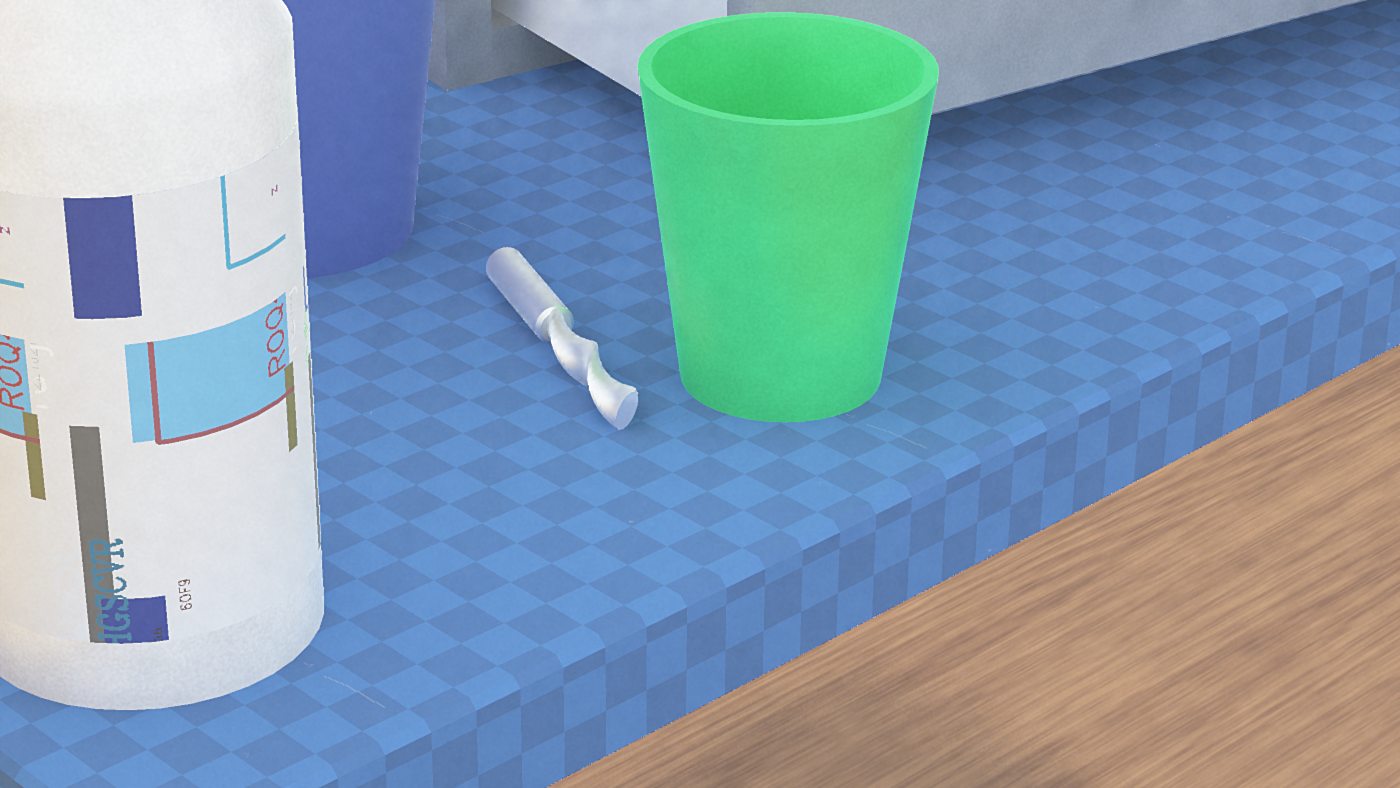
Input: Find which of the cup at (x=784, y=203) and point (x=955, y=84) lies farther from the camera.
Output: Point (x=955, y=84)
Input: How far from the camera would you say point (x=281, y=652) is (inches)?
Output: 23.8 in
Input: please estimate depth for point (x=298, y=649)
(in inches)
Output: 24.0 in
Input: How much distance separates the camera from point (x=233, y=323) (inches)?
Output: 22.2 in
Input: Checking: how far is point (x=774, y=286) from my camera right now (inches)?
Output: 26.6 in
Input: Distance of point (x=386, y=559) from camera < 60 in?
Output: Yes
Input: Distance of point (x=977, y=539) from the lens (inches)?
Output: 27.3 in
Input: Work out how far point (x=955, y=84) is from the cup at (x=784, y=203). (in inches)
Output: 6.4 in
